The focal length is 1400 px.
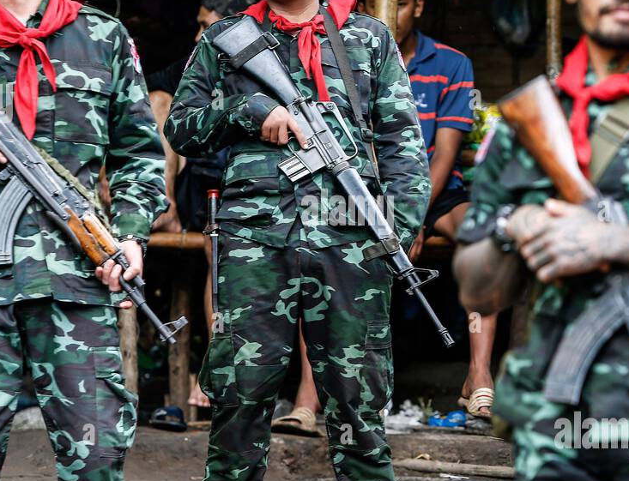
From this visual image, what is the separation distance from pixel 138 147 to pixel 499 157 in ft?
5.50

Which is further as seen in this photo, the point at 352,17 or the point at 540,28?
the point at 540,28

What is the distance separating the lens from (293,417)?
7.50 meters

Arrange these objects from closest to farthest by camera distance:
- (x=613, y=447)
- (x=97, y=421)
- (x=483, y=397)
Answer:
1. (x=613, y=447)
2. (x=97, y=421)
3. (x=483, y=397)

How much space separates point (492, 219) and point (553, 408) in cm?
45

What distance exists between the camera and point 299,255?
4.94m

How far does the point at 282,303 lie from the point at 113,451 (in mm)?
1043

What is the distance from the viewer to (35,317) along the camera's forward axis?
4.16 metres

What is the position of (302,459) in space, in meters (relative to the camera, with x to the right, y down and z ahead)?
(-0.06, 1.16, 7.45)

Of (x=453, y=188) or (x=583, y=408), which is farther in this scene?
(x=453, y=188)

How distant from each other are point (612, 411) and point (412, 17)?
4879 mm

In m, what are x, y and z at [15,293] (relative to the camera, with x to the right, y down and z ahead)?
(-0.87, 0.16, 4.11)

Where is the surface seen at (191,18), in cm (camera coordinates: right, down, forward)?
(-83, -151, 956)

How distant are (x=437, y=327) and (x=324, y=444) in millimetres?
1988

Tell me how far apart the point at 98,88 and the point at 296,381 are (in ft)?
16.0

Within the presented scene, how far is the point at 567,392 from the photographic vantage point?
2.87 meters

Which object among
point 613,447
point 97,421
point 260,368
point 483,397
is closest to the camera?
point 613,447

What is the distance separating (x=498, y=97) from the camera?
32.7ft

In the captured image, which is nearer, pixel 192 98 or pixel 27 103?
pixel 27 103

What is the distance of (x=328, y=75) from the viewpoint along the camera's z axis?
5119 mm

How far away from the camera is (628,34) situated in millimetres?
2950

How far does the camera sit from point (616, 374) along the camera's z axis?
113 inches

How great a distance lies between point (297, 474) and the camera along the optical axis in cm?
742
